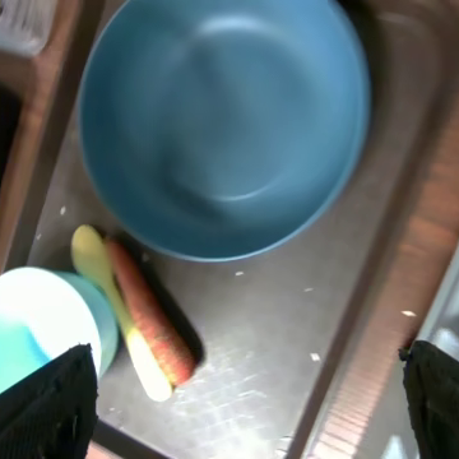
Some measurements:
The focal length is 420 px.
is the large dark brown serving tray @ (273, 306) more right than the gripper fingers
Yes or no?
yes
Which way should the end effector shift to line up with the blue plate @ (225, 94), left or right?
Confirmed: left.
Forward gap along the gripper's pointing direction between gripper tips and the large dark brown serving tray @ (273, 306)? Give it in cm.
Looks like 19 centimetres.
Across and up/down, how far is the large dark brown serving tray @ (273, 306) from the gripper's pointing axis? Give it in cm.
Go 2 centimetres to the right and 12 centimetres down.
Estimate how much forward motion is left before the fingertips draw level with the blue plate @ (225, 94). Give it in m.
Roughly 0.26 metres.
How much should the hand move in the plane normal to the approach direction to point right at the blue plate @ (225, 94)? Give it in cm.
To center the blue plate @ (225, 94) on the tool axis, the gripper moves 2 centimetres to the left and 3 centimetres up.
